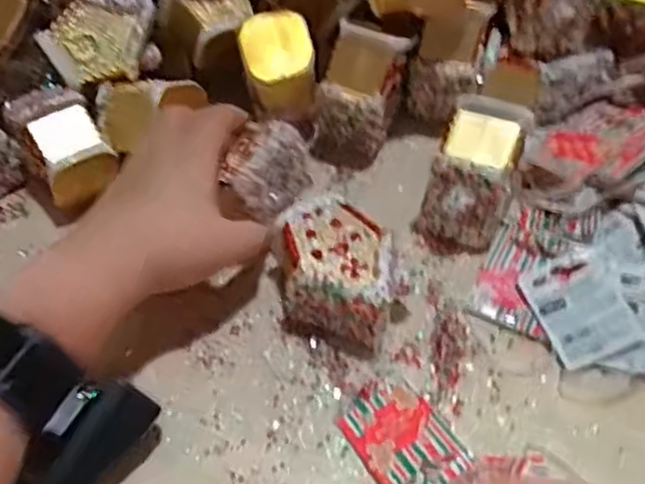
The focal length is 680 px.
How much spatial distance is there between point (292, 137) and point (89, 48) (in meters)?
0.170

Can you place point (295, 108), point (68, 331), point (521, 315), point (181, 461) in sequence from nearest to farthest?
point (68, 331) < point (181, 461) < point (521, 315) < point (295, 108)

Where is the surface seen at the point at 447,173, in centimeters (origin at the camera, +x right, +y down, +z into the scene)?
(7.3, -4.0, 41.2)

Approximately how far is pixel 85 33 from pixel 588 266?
35.4cm

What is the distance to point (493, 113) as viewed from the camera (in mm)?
419

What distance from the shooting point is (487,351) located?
38.7 cm

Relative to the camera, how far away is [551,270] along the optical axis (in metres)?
0.401

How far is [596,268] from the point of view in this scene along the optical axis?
0.398m

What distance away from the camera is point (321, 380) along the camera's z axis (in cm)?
37.3

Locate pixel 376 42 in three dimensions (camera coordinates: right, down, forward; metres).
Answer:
(0.034, -0.126, 0.447)

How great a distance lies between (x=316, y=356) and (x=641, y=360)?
0.566 ft

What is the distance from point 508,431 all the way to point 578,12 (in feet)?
0.928

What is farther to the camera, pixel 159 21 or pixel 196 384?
pixel 159 21

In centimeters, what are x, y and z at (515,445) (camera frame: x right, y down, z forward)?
(9.8, 10.3, 35.0)

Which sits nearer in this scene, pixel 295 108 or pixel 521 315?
pixel 521 315

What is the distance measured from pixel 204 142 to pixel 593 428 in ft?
0.838

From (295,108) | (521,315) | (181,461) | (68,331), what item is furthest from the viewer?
(295,108)

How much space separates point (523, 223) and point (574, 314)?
0.068 metres

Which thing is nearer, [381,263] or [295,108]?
[381,263]

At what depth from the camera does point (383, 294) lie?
35.9 cm

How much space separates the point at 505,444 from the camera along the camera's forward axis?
350 millimetres

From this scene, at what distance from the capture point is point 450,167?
0.409 meters

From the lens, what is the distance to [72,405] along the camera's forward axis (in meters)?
0.314
